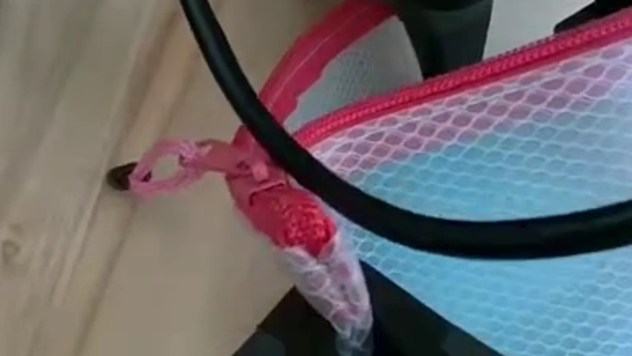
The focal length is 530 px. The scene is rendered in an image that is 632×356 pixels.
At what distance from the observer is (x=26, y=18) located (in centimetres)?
17.2

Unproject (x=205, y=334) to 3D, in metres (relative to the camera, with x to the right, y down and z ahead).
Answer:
(-0.039, 0.055, 0.181)

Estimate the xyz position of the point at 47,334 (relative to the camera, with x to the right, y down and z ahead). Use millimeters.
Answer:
(-84, 49, 157)

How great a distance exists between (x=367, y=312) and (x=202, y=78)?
0.142m

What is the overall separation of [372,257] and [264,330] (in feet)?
0.126

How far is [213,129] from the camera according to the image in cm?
19.7

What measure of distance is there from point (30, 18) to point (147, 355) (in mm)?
120

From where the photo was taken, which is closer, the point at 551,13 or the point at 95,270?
the point at 95,270

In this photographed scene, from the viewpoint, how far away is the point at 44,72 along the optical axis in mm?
172

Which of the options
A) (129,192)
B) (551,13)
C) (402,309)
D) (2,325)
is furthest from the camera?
(551,13)

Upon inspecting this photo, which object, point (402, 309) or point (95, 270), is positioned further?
point (95, 270)

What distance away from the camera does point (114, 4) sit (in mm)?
187

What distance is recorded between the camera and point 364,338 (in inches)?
3.23

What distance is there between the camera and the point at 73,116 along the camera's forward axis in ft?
0.568

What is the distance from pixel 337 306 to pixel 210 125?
131 millimetres

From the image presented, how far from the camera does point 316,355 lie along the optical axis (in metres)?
0.066

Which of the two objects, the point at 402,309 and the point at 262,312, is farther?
the point at 262,312

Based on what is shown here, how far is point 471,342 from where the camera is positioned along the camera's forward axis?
69 mm

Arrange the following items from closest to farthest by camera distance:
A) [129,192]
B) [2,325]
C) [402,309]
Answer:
[402,309] → [2,325] → [129,192]

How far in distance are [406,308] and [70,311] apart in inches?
4.91

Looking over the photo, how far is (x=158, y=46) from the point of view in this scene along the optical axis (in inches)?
7.57

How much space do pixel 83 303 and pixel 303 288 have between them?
4.35 inches

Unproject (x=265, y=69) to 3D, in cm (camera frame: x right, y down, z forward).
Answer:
(-2.1, -4.4, 21.2)
